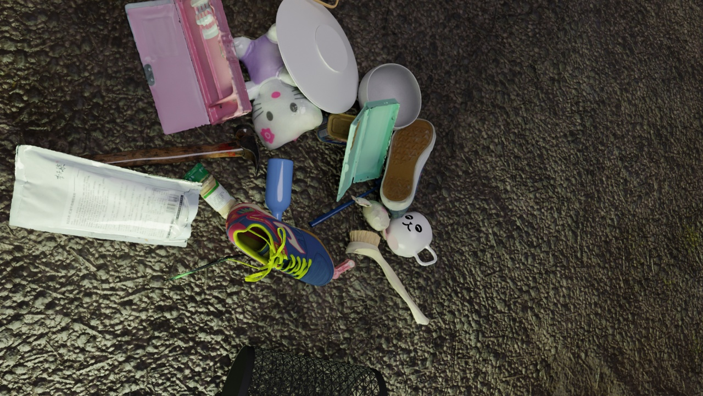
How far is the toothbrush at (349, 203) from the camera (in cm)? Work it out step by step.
Opposite edges: (309, 226), (381, 181)
Actual size parallel to the image plane ≈ 17.0 cm
Size in pixels = √((381 - 309)² + (226 - 181)²) = 85 px
Focal length ≈ 500 px
Distance = focal length · actual size / size in pixels = 500 · 17.0 / 85 = 100.0 cm
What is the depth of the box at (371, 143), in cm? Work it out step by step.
Opposite edges: (366, 102), (339, 200)
Actual size parallel to the image plane ≈ 19.0 cm
Size in pixels = √((366 - 339)² + (200 - 102)²) = 102 px
Distance = focal length · actual size / size in pixels = 500 · 19.0 / 102 = 93.1 cm
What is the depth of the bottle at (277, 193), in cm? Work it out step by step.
Opposite edges: (282, 158), (278, 220)
Actual size parallel to the image plane ≈ 11.5 cm
Size in pixels = √((282 - 278)² + (220 - 158)²) = 62 px
Distance = focal length · actual size / size in pixels = 500 · 11.5 / 62 = 92.7 cm
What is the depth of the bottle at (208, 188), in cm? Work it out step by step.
Opposite edges: (190, 169), (230, 210)
Actual size parallel to the image plane ≈ 10.2 cm
Size in pixels = √((230 - 190)² + (210 - 169)²) = 57 px
Distance = focal length · actual size / size in pixels = 500 · 10.2 / 57 = 89.5 cm
